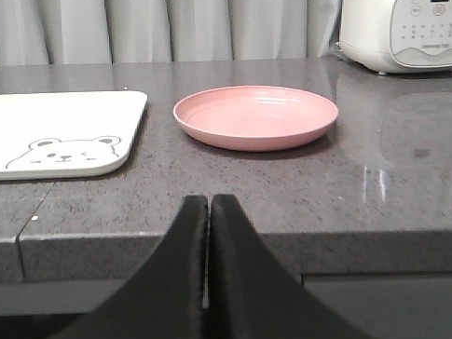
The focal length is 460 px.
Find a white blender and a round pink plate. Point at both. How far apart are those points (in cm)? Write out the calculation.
White blender: at (412, 2), depth ≈ 71.7 cm
Round pink plate: at (251, 118), depth ≈ 57.9 cm
Gap across the image ≈ 31.6 cm
Depth gap = 71.7 − 57.9 = 13.8 cm
Total distance = √(gap across the image² + depth gap²) = √(31.6² + 13.8²) = 34.5 cm
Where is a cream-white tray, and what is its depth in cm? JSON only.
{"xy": [41, 135], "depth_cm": 55.6}
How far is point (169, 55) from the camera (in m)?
0.96
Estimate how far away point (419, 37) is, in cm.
73.4
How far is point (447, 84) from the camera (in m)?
0.73
